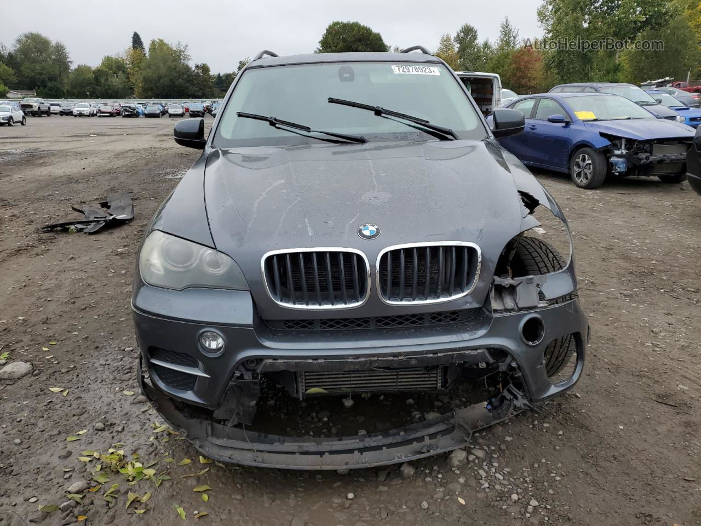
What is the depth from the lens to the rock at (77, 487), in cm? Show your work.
Opposite edges: (67, 491), (88, 483)
Actual size parallel to the image plane ≈ 9.6 cm
Apparent size = √((88 - 67)² + (491 - 483)²) = 22 px
Focal length ≈ 550 px
Depth = focal length × actual size / apparent size = 550 × 9.6 / 22 = 240.0 cm
